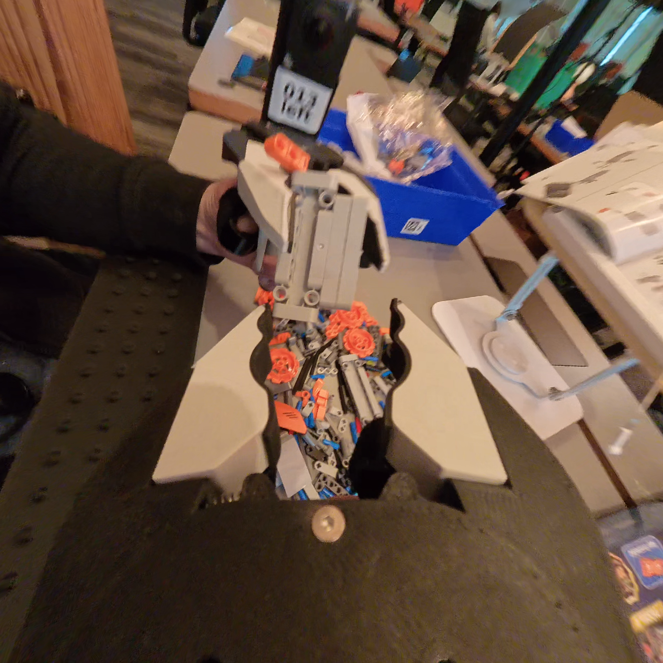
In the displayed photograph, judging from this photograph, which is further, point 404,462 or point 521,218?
point 521,218

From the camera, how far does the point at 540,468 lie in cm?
6.2

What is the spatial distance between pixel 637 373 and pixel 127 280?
2780 mm

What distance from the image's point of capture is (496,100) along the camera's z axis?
2.08m

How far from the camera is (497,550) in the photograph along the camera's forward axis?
0.152 ft

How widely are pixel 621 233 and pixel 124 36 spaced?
367.5 cm

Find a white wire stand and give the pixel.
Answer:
(484, 340)

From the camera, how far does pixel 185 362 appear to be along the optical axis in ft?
0.84

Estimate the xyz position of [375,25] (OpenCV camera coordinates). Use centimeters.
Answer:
(20.9, -145.5, 132.2)

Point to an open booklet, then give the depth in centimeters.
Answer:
(609,201), 27.3 centimeters

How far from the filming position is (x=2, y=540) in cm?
16.3

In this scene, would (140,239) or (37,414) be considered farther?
(140,239)

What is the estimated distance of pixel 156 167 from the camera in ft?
0.87

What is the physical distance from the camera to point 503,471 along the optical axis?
2.44 inches

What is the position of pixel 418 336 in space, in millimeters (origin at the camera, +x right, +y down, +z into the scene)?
(33, 2, 106)

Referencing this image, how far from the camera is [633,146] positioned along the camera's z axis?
1.023 feet

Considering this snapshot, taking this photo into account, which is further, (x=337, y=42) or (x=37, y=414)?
(x=37, y=414)

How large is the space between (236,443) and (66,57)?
2.112 ft

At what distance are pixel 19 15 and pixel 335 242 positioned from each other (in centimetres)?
58.6
